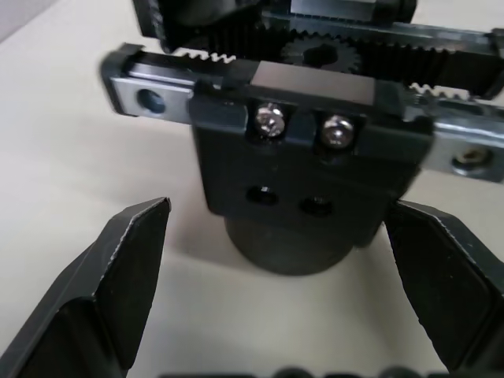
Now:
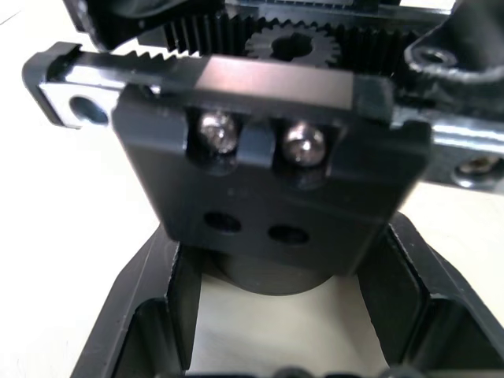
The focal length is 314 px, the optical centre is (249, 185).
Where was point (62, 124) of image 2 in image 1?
[123, 112]
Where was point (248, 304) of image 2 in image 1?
[262, 279]
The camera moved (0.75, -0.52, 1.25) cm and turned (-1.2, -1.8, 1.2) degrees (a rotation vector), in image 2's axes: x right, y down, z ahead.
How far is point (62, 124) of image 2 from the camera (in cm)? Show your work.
Match in image 1: (123, 112)
Lens distortion: small
Without the rotation = (123, 112) rotated by (1.2, 1.8, -1.2) degrees = (132, 109)
Shift in x = 132 - 62 = 70 px
Pixels from centre = 132 - 249 = -117 px
Depth = (focal length · move right - pixels from centre · move ahead) / shift = (314 · 0.75 - (-117) · 1.25) / 70 = (235.5 - (-146.25)) / 70 = 381.75 / 70 = 5.5 cm
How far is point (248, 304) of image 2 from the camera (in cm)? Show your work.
Match in image 1: (262, 279)
Lens distortion: small
Without the rotation = (262, 279) rotated by (1.2, 1.8, -1.2) degrees = (274, 272)
Shift in y = 272 - 304 = -32 px
Pixels from centre = 272 - 185 = 87 px
Depth = (focal length · move down - pixels from centre · move ahead) / shift = (314 · (-0.52) - 87 · 1.25) / (-32) = (-163.28 - 108.75) / (-32) = -272.03 / (-32) = 8.5 cm
